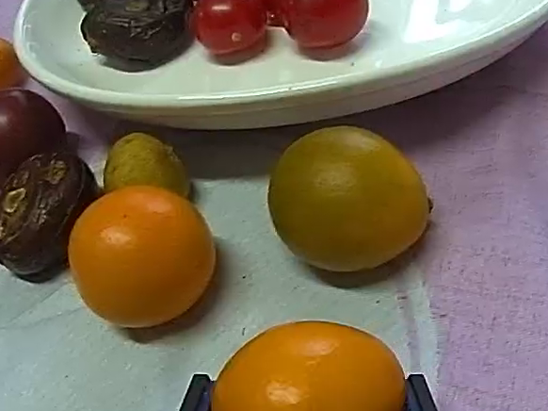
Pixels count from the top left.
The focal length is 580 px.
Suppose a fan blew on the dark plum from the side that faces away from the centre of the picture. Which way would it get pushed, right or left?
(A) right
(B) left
A

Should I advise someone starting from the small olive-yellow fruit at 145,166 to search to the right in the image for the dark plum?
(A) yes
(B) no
B

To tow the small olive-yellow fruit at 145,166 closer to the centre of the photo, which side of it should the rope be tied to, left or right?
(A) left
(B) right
B

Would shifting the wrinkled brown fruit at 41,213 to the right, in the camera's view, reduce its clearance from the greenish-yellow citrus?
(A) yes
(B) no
A

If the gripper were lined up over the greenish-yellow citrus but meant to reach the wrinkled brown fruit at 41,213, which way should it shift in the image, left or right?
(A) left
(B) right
A

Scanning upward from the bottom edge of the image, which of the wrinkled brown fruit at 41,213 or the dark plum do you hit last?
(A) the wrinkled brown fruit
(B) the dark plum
B

